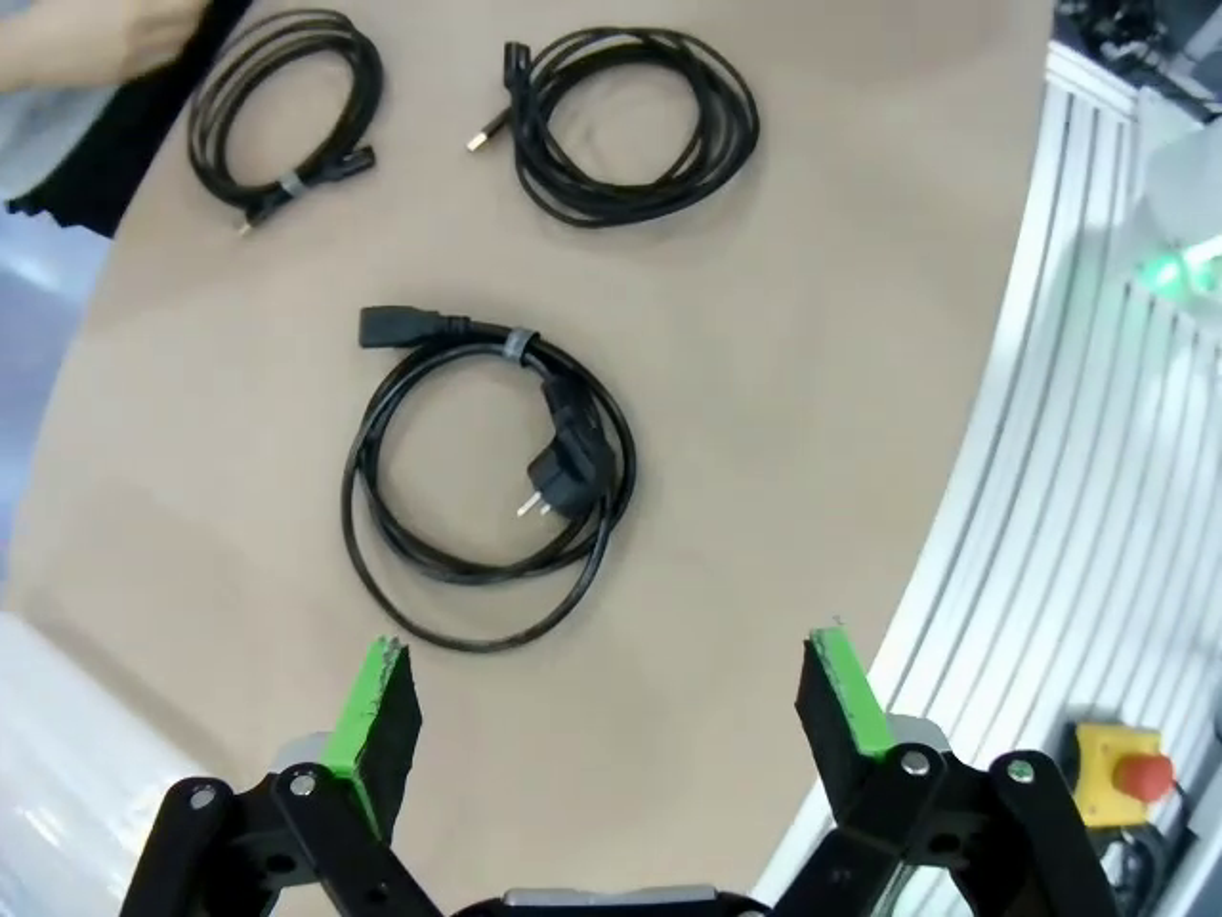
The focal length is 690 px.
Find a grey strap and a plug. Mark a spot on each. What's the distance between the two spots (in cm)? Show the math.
Grey strap: pixel (520, 339), depth ≈ 35.1 cm
Plug: pixel (569, 476), depth ≈ 32.4 cm
Difference across the image ≈ 7.6 cm
Depth difference = 35.1 - 32.4 = 2.7 cm
Total distance = sqrt(difference across the image^2 + depth difference^2) = sqrt(7.6^2 + 2.7^2) = 8.1 cm
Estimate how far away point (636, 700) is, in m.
0.35
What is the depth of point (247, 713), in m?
0.37
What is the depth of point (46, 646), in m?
0.39
